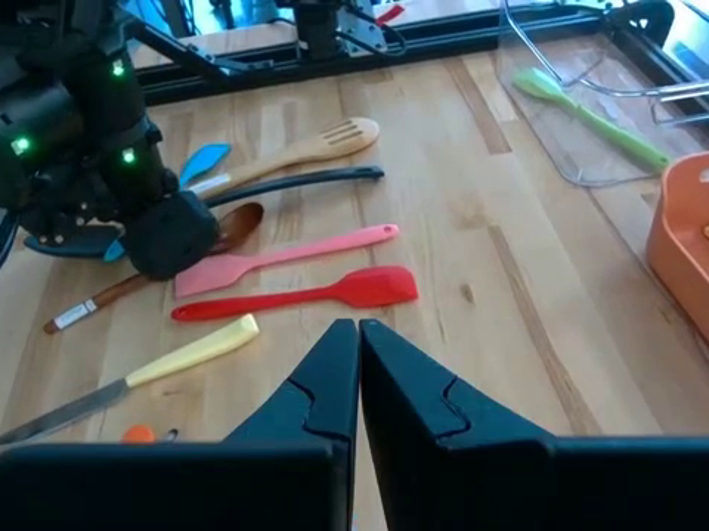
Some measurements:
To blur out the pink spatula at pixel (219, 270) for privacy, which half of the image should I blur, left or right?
left

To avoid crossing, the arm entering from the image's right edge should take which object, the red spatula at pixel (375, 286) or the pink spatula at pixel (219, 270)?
the red spatula

